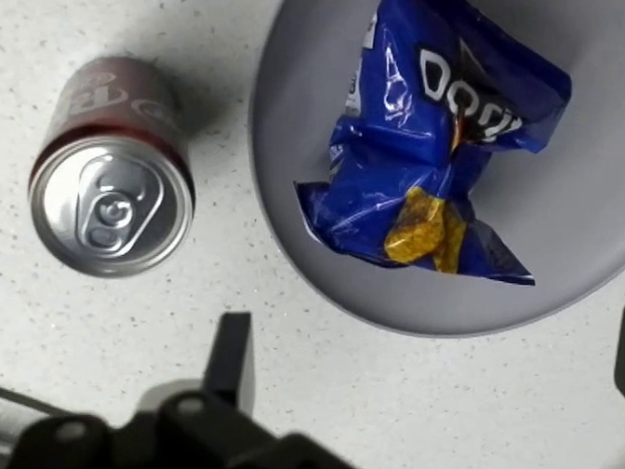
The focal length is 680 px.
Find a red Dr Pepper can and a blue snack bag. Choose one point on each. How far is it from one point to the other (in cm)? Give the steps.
Red Dr Pepper can: pixel (110, 179), depth: about 22.7 cm
Blue snack bag: pixel (457, 97), depth: about 27.3 cm
Difference across the image: about 13.2 cm
Depth difference = 27.3 - 22.7 = 4.6 cm
Distance = sqrt(difference across the image^2 + depth difference^2) = sqrt(13.2^2 + 4.6^2) = 14.0 cm
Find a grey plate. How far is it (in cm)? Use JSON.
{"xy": [622, 2], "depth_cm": 34.1}
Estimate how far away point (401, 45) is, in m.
0.287
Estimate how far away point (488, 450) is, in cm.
49.1
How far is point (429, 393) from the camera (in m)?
0.451
